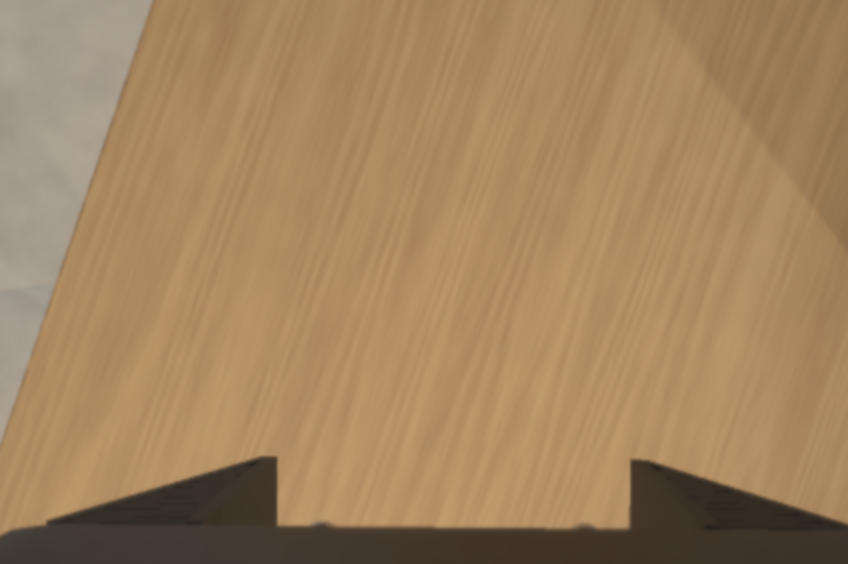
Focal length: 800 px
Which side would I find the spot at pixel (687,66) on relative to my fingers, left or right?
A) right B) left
A
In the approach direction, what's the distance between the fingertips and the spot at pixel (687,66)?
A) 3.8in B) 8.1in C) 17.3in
B
